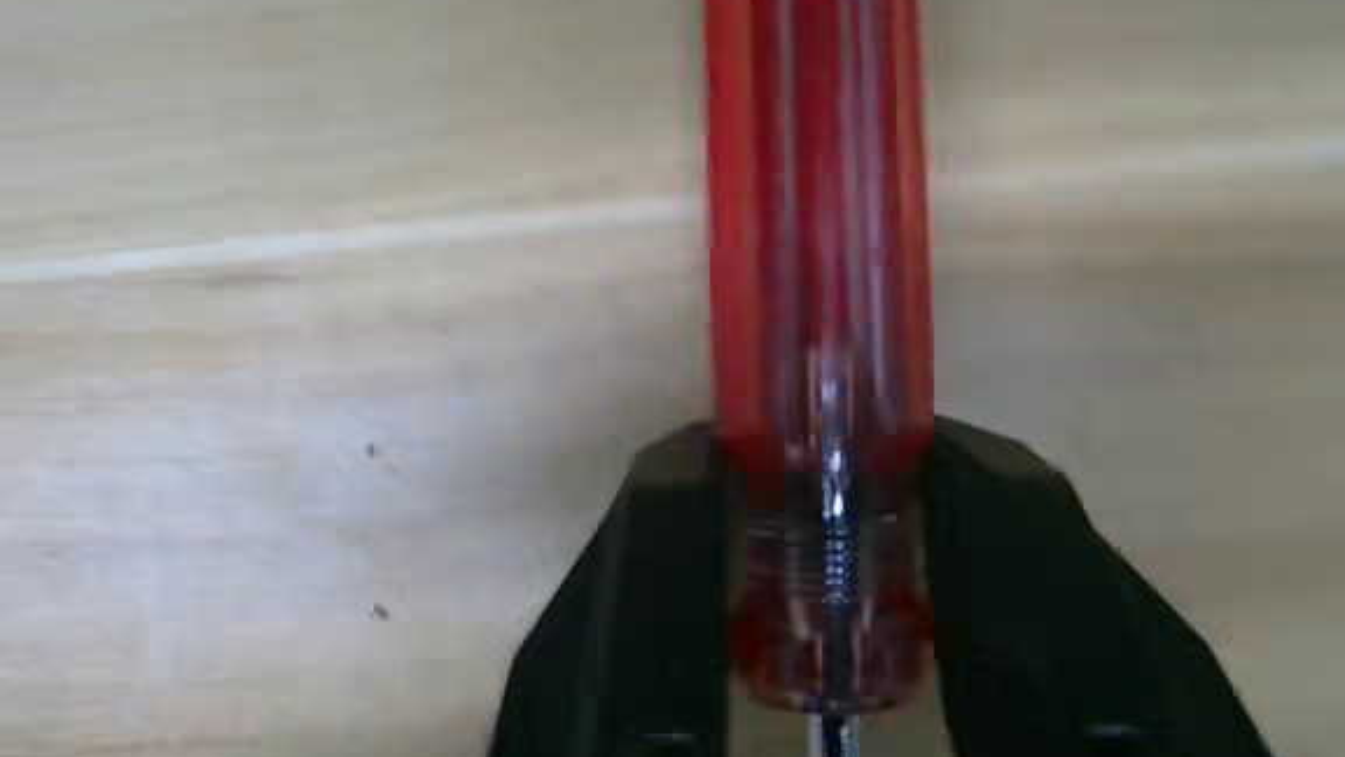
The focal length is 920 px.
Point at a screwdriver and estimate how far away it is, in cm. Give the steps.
Position in the image: (818, 150)
Opposite edges: (716, 383), (930, 378)
Apparent span = √((930 − 716)² + (383 − 378)²) = 214 px
Actual span ≈ 2.1 cm
Depth = focal length × actual span ÷ apparent span = 920 × 2.1 ÷ 214 = 9.0 cm
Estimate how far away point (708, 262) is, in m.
0.102
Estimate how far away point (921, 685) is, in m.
0.091
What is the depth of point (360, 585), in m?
0.102
